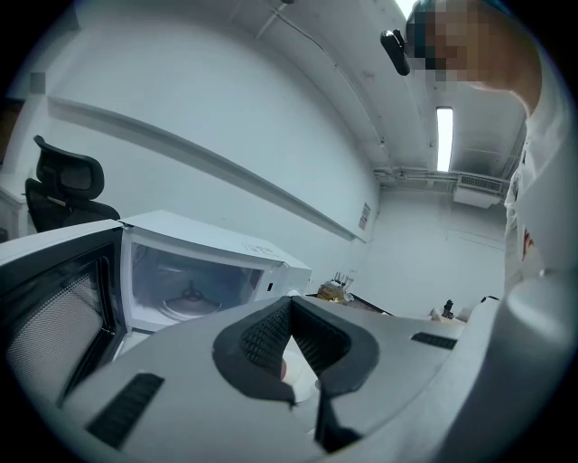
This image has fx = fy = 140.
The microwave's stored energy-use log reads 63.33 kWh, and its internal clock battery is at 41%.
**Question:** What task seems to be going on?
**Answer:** Possibly using a microwave

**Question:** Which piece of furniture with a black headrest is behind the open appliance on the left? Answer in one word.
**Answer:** Chair

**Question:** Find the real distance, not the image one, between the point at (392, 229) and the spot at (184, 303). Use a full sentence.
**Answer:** The 3D distance between the point at (392, 229) and the spot at (184, 303) comes to 146.2 inches.

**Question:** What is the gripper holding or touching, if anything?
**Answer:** It's hard to tell, but a white object is partly visible between the gripper's dark jaws.

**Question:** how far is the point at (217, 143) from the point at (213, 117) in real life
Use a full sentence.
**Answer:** The distance of the point at (213, 117) from the point at (217, 143) is about 9.6 inches.

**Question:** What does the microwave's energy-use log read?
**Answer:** 63.33 kWh

